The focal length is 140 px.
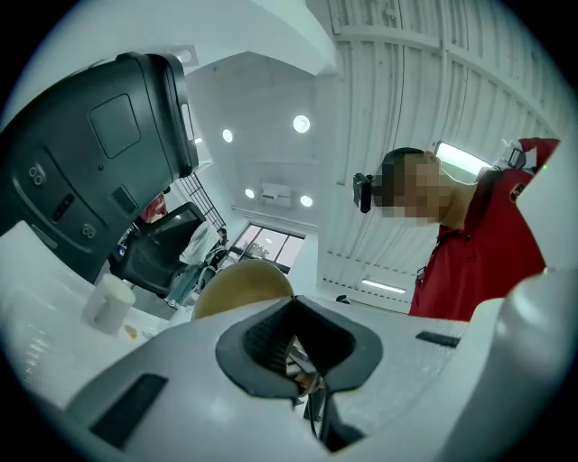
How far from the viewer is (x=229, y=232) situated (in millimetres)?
5728
